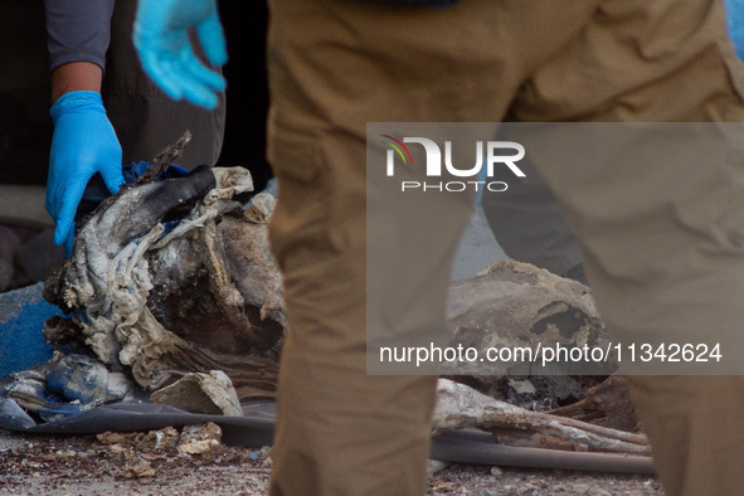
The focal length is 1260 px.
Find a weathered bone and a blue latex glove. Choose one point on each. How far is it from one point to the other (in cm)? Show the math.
Weathered bone: at (523, 419), depth: about 148.9 cm
Blue latex glove: at (78, 157), depth: about 170.7 cm
Offset in the image plane: about 65.9 cm
Depth offset = 170.7 - 148.9 = 21.8 cm
Total distance = sqrt(offset in the image plane^2 + depth offset^2) = sqrt(65.9^2 + 21.8^2) = 69.4 cm
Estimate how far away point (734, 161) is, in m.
1.05
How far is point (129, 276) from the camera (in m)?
1.63
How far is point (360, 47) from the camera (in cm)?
102.5
